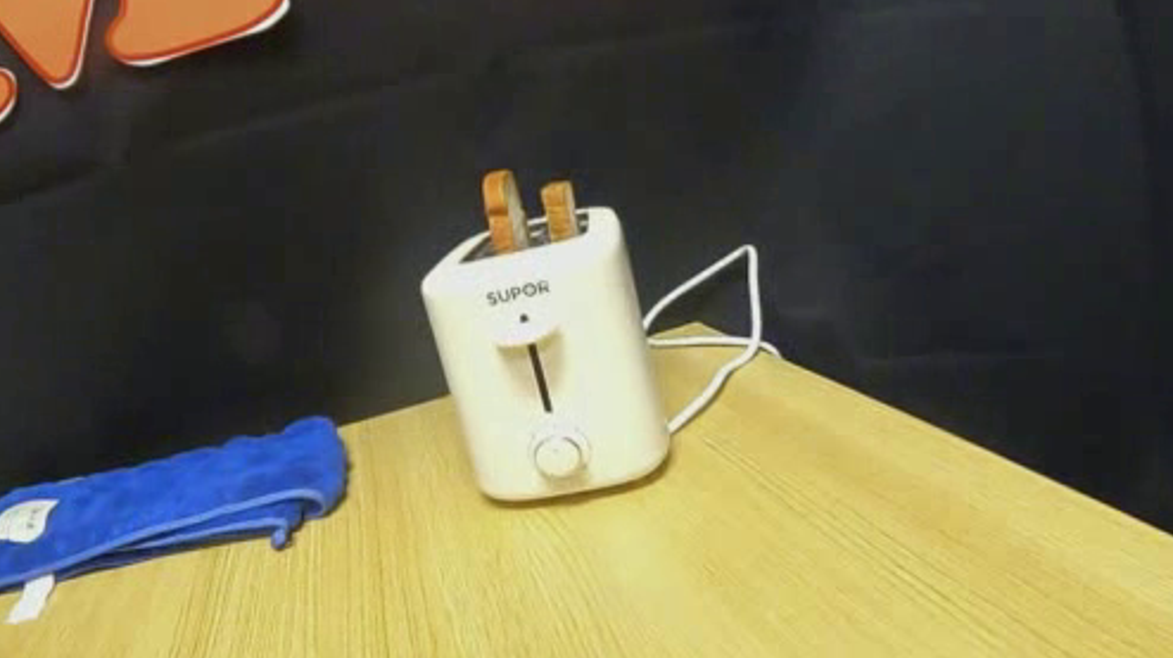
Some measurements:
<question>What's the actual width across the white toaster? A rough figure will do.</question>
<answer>12 cm.</answer>
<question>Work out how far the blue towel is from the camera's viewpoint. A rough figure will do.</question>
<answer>55 cm.</answer>
